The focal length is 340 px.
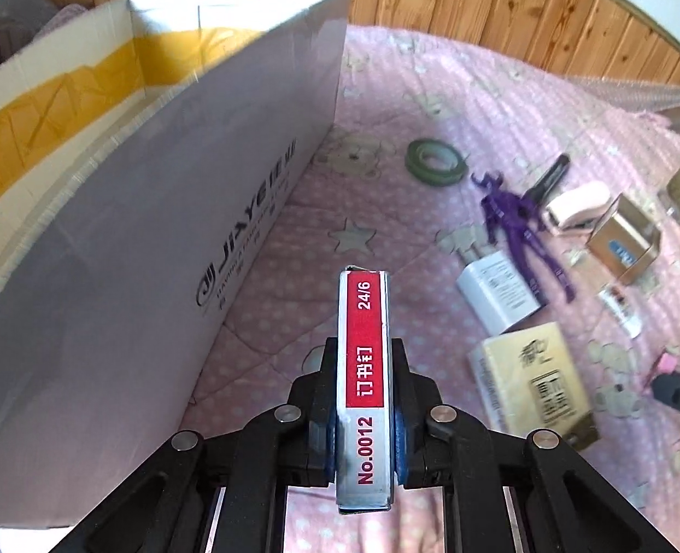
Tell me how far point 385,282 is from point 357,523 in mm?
109

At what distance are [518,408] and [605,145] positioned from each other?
417mm

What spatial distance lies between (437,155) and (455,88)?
6.61 inches

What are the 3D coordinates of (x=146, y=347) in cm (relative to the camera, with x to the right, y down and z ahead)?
(-6.2, 2.3, 9.4)

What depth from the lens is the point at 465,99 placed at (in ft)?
1.063

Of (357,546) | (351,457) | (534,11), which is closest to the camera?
(351,457)

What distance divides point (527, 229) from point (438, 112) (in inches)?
6.41

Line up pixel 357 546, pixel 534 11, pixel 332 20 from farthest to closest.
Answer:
pixel 534 11, pixel 332 20, pixel 357 546

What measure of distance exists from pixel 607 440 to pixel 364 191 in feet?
0.758

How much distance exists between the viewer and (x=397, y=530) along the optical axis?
0.383 ft

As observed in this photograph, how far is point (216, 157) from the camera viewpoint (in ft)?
0.336

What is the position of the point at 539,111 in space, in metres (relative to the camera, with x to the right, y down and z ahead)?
(0.255, -0.212, 0.342)

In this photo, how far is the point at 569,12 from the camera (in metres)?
0.335

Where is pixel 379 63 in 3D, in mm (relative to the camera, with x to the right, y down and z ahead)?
(45, -261, 353)

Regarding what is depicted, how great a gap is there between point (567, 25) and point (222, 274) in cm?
65.1

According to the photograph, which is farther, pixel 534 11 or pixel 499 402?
pixel 534 11

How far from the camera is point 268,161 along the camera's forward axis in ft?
0.498

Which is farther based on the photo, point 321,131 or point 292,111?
point 321,131

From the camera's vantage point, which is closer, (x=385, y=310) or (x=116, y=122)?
(x=385, y=310)

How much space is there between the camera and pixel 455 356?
0.166 meters

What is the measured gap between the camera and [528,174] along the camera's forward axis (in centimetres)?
25.9

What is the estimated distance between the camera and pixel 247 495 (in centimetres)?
5.4

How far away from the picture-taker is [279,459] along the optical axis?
0.067 meters
